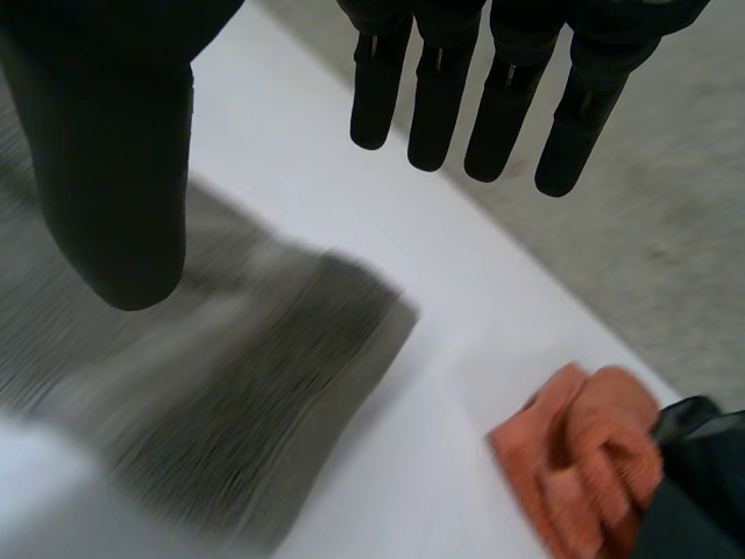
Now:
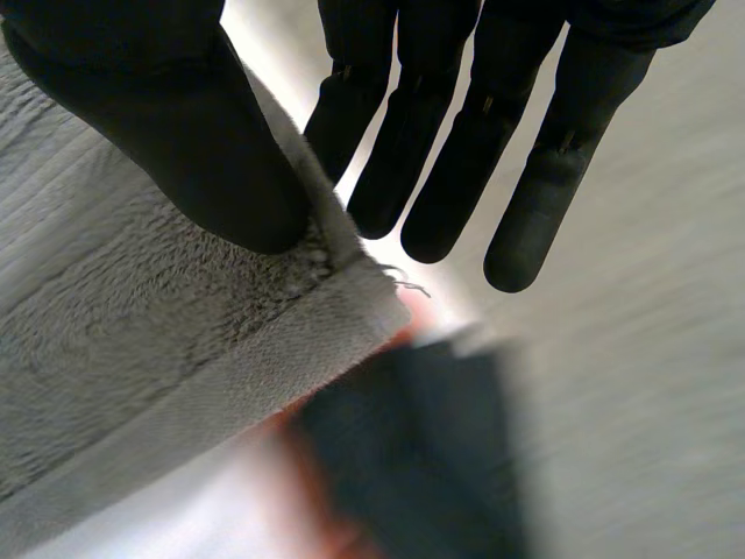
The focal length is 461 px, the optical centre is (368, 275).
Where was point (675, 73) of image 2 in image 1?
out of view
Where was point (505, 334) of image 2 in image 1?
[698, 391]
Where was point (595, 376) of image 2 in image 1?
out of view
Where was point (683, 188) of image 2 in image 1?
out of view
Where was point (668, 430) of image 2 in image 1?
out of view
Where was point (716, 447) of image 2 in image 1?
out of view
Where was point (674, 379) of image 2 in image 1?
out of view
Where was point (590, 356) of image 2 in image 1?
out of view
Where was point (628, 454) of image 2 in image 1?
out of view
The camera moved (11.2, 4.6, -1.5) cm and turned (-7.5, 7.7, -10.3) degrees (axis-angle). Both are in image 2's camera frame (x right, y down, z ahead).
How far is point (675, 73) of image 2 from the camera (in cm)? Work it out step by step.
Match in image 1: out of view, so can't triangulate
Depth by eye: about 47.5 cm
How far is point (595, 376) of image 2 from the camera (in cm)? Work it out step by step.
Match in image 1: out of view, so can't triangulate
Depth by eye: about 61.2 cm
